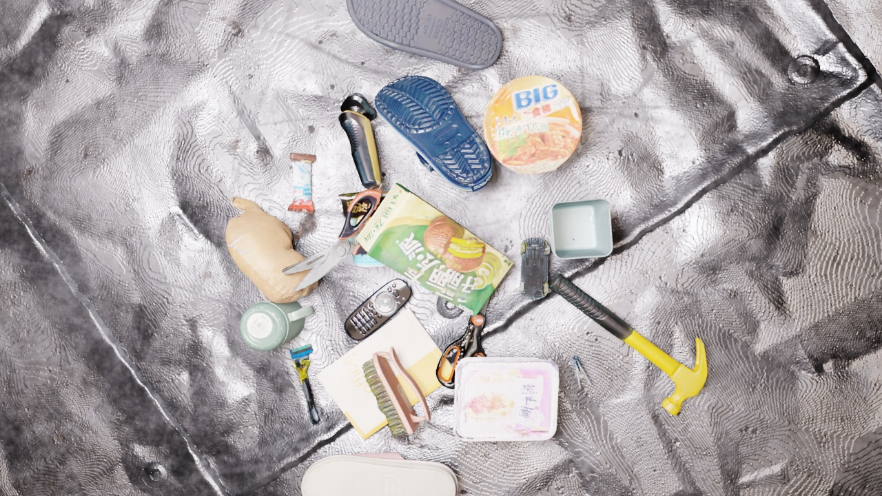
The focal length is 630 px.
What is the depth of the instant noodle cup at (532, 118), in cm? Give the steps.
Edge pixels: (482, 124), (582, 124)
Real size ≈ 16.0 cm
Size in pixels = 582 − 482 = 100 px
Depth = focal length × real size / size in pixels = 630 × 16.0 / 100 = 100.8 cm
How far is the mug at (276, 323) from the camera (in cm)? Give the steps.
Edge pixels: (242, 314), (312, 313)
Real size ≈ 11.8 cm
Size in pixels = √((312 − 242)² + (314 − 313)²) = 70 px
Depth = focal length × real size / size in pixels = 630 × 11.8 / 70 = 106.2 cm
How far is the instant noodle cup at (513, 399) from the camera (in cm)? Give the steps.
Edge pixels: (454, 399), (558, 399)
Real size ≈ 17.3 cm
Size in pixels = 558 − 454 = 104 px
Depth = focal length × real size / size in pixels = 630 × 17.3 / 104 = 104.8 cm
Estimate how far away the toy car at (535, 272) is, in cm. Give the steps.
Edge pixels: (535, 237), (535, 299)
Real size ≈ 10.4 cm
Size in pixels = 299 − 237 = 62 px
Depth = focal length × real size / size in pixels = 630 × 10.4 / 62 = 105.7 cm
